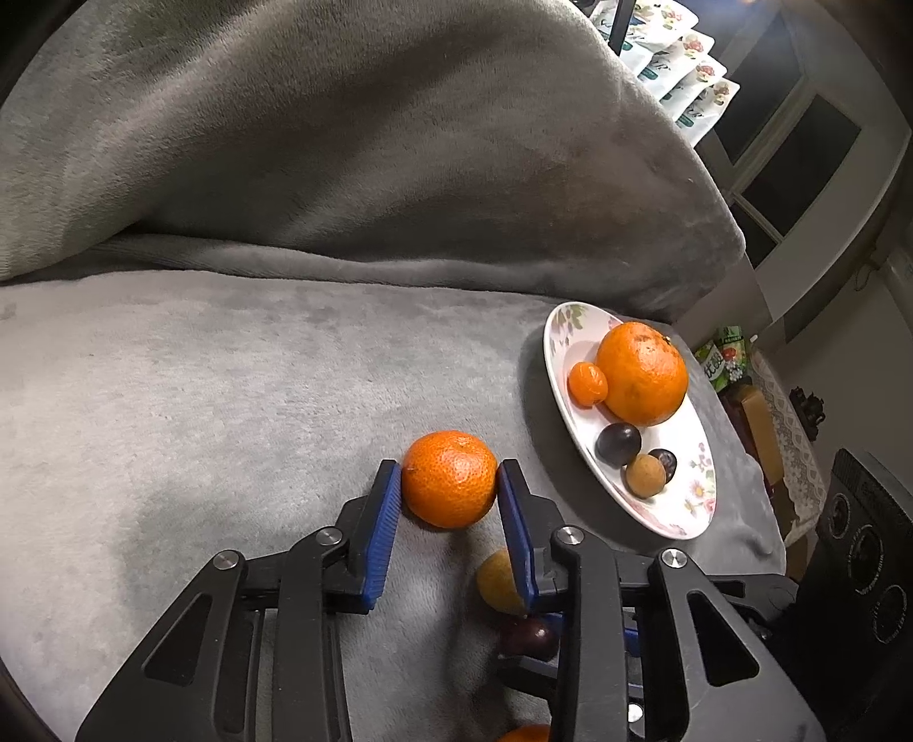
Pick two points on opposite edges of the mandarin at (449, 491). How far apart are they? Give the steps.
True size: about 3.6 cm
Edges: (449, 430), (449, 530)
Apparent size = 530 - 430 = 100 px
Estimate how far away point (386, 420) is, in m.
0.15
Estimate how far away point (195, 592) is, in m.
0.05
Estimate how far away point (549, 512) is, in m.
0.09
